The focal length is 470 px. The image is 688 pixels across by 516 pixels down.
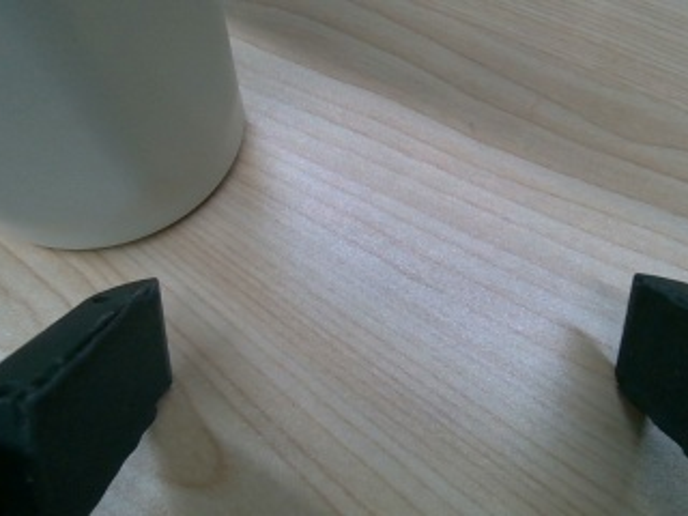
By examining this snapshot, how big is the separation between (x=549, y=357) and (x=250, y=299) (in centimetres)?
6.5

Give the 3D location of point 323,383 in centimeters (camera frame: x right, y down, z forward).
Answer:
(-0.4, 2.6, 9.6)

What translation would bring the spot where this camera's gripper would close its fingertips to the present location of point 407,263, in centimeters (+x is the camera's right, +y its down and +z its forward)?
(0.4, -0.5, -0.5)

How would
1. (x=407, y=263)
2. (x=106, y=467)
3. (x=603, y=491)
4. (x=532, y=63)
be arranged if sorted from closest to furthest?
(x=106, y=467)
(x=603, y=491)
(x=407, y=263)
(x=532, y=63)

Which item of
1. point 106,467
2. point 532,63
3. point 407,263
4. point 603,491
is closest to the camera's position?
point 106,467

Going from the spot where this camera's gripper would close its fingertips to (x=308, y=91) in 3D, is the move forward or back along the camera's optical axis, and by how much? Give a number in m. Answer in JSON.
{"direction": "forward", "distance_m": 0.019}

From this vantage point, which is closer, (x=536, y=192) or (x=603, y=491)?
(x=603, y=491)

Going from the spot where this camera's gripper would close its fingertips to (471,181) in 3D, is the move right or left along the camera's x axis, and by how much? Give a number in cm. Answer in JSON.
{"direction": "right", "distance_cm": 2.2}

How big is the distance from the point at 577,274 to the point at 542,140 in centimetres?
3.9

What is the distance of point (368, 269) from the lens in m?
0.107

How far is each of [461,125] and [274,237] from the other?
0.193 feet

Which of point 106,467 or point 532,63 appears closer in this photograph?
point 106,467

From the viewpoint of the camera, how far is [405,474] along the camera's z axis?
8.8 cm

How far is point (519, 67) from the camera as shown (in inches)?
5.30

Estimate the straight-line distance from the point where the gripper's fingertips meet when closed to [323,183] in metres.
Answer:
0.030

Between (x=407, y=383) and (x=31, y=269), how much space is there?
89 mm

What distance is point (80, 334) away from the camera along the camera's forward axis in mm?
63

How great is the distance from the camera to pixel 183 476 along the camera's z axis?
0.088m

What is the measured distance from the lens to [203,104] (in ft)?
0.311

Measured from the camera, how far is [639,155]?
12.0cm

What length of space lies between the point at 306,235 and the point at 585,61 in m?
0.099

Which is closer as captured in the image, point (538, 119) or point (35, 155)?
point (35, 155)

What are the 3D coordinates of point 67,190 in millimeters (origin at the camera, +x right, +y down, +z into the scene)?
(-51, -13, 88)

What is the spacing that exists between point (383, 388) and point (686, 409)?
2.01 inches

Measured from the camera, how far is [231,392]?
9.5 centimetres

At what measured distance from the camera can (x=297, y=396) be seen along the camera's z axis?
0.311 feet

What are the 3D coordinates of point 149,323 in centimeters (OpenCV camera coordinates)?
(-3.1, 1.0, 7.5)
